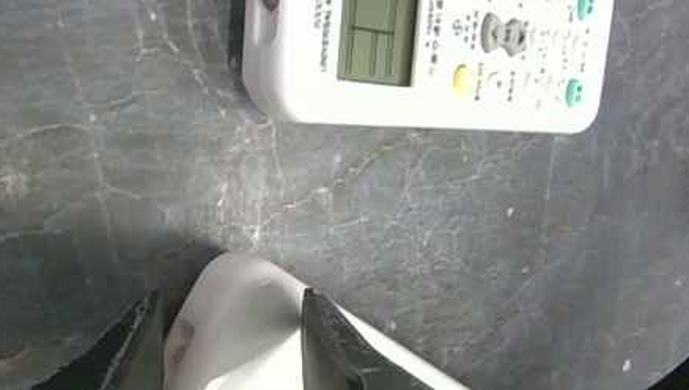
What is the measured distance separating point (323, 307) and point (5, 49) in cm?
7.8

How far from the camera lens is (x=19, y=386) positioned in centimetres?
12.7

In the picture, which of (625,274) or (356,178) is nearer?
(356,178)

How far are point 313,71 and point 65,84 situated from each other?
5.0 centimetres

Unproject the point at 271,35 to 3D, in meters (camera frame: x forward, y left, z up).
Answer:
(0.138, 0.015, 0.032)

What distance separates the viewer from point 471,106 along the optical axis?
0.596 feet

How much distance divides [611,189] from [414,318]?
0.399 feet

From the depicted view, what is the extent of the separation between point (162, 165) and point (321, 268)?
2.25 inches

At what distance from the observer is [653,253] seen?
33.1 cm

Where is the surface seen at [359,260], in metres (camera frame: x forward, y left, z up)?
(0.192, -0.003, -0.018)

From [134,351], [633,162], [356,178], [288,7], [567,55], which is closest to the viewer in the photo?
[134,351]

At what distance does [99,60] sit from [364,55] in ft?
0.186

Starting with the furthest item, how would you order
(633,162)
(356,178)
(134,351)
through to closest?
(633,162), (356,178), (134,351)

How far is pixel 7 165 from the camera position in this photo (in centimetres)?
12.0

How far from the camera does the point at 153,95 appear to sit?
14.0 centimetres

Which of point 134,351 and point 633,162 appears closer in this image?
point 134,351

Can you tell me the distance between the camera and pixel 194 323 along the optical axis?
142 millimetres

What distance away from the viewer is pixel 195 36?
0.476 feet

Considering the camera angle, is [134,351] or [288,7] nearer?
[134,351]

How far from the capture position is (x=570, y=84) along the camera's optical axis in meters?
0.212

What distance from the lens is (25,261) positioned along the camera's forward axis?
0.125m

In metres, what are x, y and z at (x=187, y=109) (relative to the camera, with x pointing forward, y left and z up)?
(0.146, 0.035, 0.019)

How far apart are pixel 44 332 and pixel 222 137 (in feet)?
0.190
